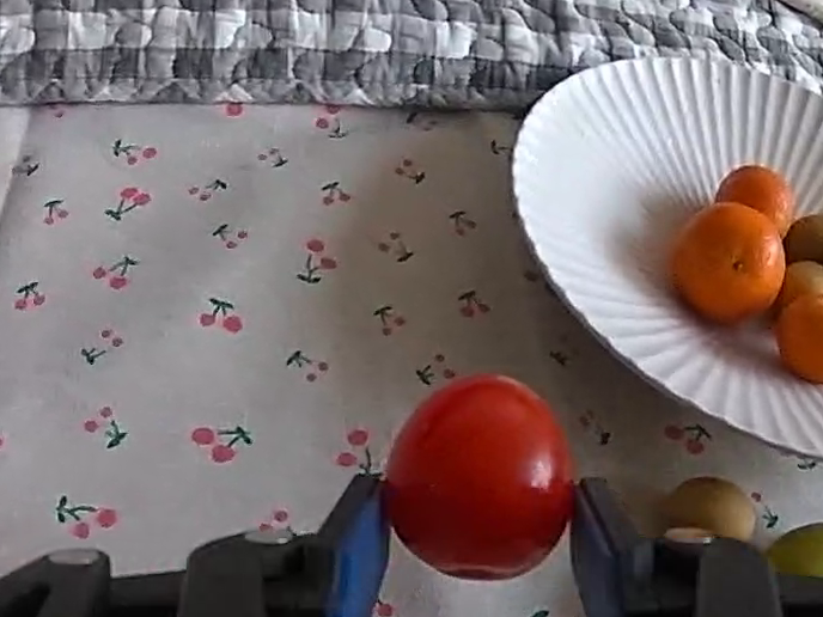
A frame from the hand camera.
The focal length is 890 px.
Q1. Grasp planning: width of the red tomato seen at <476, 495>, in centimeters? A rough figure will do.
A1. Around 3 cm across.

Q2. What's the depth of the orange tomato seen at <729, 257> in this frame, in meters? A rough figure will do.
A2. The depth is 0.31 m.

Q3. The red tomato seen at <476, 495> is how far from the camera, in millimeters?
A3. Its depth is about 140 mm.

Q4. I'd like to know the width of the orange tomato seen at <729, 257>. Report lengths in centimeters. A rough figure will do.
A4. About 4 cm across.

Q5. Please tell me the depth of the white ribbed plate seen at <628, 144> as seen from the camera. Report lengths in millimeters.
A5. 362 mm from the camera.

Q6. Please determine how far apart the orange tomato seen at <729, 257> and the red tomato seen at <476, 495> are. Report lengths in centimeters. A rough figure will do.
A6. They're about 20 cm apart.

